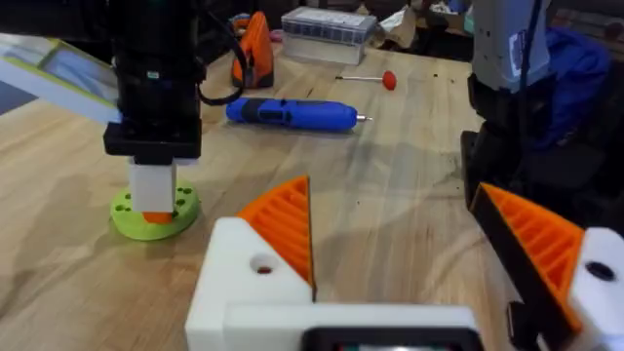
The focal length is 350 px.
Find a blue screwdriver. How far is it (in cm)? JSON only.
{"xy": [295, 113], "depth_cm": 54.0}
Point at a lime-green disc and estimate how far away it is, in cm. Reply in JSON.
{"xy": [141, 230], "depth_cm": 35.3}
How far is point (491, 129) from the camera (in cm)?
43.1
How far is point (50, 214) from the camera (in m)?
0.387
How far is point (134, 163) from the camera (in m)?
0.275
